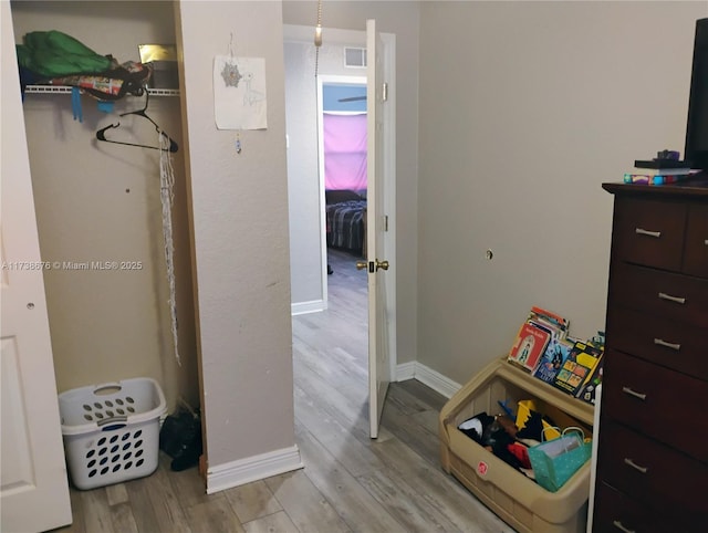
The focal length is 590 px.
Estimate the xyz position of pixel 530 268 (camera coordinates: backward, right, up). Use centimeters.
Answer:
(-267, 80, -1)

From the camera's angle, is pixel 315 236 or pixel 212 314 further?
pixel 315 236

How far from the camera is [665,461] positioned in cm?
167

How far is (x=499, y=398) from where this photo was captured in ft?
9.00

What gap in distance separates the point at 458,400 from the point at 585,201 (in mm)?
996

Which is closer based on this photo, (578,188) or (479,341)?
(578,188)

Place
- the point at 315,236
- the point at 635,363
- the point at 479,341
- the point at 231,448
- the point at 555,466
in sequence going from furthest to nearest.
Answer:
the point at 315,236 → the point at 479,341 → the point at 231,448 → the point at 555,466 → the point at 635,363

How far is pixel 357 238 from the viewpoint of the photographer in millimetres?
7168

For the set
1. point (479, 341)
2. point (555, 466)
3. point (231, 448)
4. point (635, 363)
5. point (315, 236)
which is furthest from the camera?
point (315, 236)

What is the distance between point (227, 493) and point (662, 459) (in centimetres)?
165

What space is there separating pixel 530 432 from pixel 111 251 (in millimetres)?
2006

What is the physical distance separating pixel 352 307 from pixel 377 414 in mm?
2355

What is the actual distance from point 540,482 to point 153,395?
5.74 ft

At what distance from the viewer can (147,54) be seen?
8.32ft

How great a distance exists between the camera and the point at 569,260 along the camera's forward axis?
97.2 inches

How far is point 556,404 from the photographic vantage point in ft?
7.71

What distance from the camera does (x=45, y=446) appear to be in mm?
2154

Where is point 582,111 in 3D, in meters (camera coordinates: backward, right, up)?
(-2.35, 0.92, 0.62)

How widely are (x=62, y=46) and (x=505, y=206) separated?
200cm

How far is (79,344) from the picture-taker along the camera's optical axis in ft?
8.79

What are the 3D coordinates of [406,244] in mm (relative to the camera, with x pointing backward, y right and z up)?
(-3414, 306, 126)

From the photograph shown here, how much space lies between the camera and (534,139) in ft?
8.48

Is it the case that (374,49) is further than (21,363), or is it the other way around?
(374,49)
